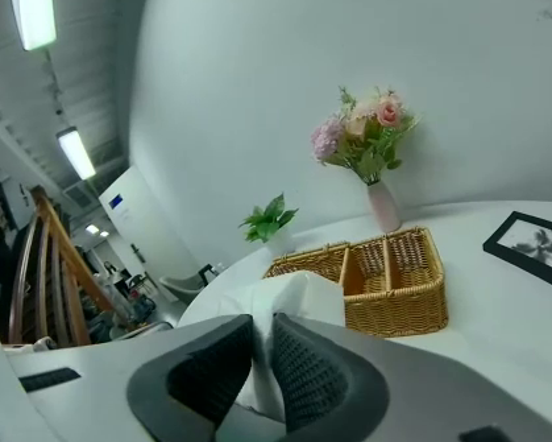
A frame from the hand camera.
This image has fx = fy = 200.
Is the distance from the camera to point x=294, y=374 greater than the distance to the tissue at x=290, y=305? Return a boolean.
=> false
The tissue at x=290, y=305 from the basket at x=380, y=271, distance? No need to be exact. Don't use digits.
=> three hundred ten millimetres
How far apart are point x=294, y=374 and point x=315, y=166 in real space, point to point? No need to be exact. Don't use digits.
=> six hundred sixteen millimetres
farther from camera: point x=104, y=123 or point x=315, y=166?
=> point x=104, y=123
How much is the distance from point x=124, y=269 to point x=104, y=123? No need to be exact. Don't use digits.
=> two thousand nine hundred twenty-five millimetres
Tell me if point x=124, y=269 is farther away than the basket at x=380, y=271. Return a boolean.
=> true
